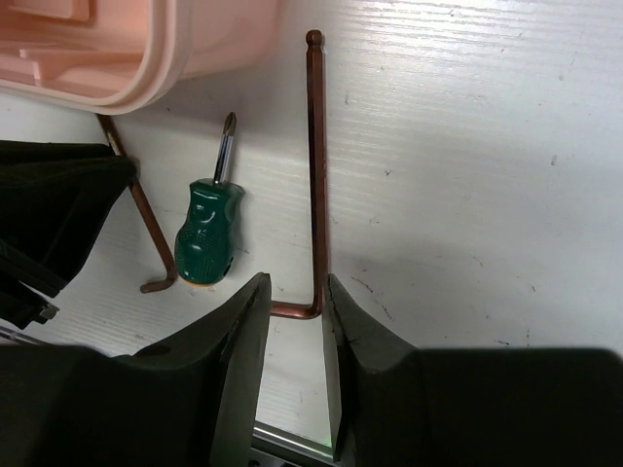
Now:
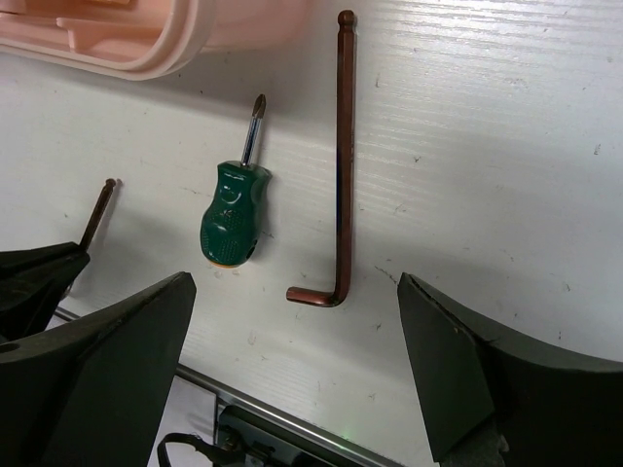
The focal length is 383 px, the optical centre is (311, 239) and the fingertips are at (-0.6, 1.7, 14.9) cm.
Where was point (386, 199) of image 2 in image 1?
[360, 212]
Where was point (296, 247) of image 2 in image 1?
[272, 262]
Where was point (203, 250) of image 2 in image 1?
[179, 270]
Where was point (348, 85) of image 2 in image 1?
[319, 103]
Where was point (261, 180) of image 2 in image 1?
[234, 198]
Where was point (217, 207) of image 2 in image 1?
[191, 227]
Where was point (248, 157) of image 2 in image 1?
[220, 174]
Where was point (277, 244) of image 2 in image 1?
[253, 259]
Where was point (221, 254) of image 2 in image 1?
[197, 273]
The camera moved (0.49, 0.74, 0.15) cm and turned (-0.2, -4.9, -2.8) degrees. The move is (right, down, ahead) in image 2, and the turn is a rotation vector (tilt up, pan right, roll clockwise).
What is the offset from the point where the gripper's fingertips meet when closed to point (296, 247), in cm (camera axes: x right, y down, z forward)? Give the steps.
In image 1: (272, 262)
Lens distortion: small
Corrected for the turn = (272, 262) rotated by (0.2, 4.9, 2.8) degrees = (304, 259)
Parallax in y = 259 − 247 = 12 px
Pixels from centre = 259 − 239 = 20 px
Depth = (focal length × move down − pixels from centre × move ahead) / parallax = (383 × 0.74 − 20 × 0.15) / 12 = (283.42 − 3) / 12 = 280.42 / 12 = 23.4 cm
Right of the camera = (x − centre x) × depth / focal length = (296 − 311) × 23.4 / 383 = -0.9 cm
Down from the camera = (y − centre y) × depth / focal length = (247 − 239) × 23.4 / 383 = 0.5 cm
From the fingertips = (right, down, depth) − fingertips = (-0.9, 0.5, 23.4) − (-0.6, 1.7, 14.9) = (-0.3, -1.2, 8.5) cm
Between the fingers? no
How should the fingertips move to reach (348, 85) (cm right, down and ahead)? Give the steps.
In image 1: (319, 103)
Lens distortion: small
Corrected for the turn = (319, 103) rotated by (0.2, 4.9, 2.8) degrees = (359, 102)
Parallax in y = 102 − 85 = 17 px
Pixels from centre = 102 − 239 = -137 px
Depth = (focal length × move down − pixels from centre × move ahead) / parallax = (383 × 0.74 − (-137) × 0.15) / 17 = (283.42 − (-20.55)) / 17 = 303.97 / 17 = 17.9 cm
Right of the camera = (x − centre x) × depth / focal length = (348 − 311) × 17.9 / 383 = 1.7 cm
Down from the camera = (y − centre y) × depth / focal length = (85 − 239) × 17.9 / 383 = -7.2 cm
From the fingertips = (right, down, depth) − fingertips = (1.7, -7.2, 17.9) − (-0.6, 1.7, 14.9) = (2.3, -8.9, 3.0) cm
Between the fingers? no
